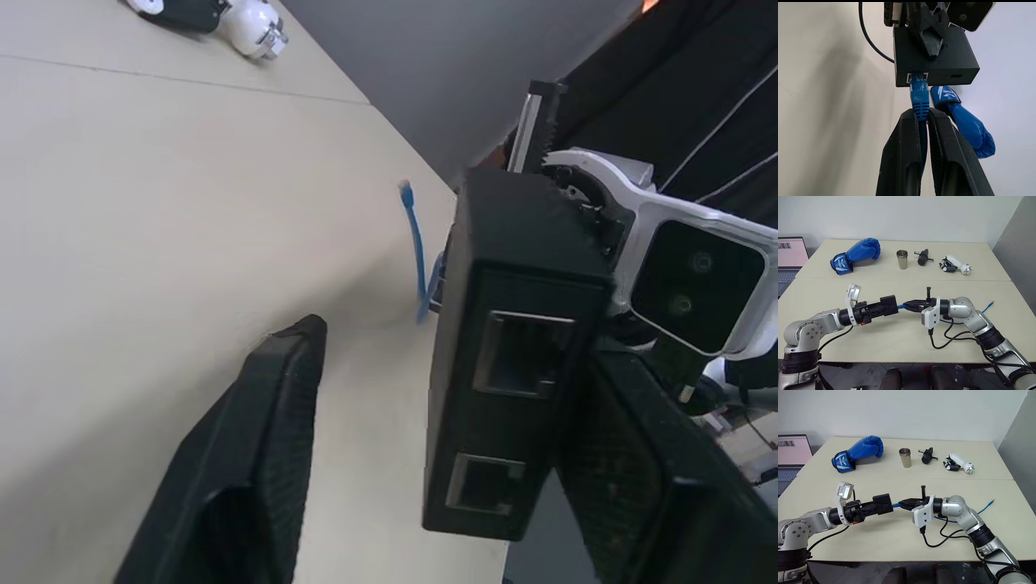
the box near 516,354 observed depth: 2.9 in.
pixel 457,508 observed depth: 3.4 in.
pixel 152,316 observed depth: 8.3 in.
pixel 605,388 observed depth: 2.9 in.
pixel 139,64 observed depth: 12.7 in.
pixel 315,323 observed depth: 4.0 in.
